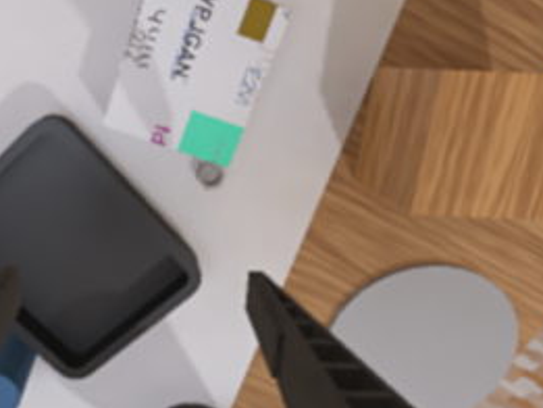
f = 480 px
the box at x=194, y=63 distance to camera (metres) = 0.202
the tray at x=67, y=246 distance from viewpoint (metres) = 0.233
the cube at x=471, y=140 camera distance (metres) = 0.211
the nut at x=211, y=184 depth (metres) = 0.241
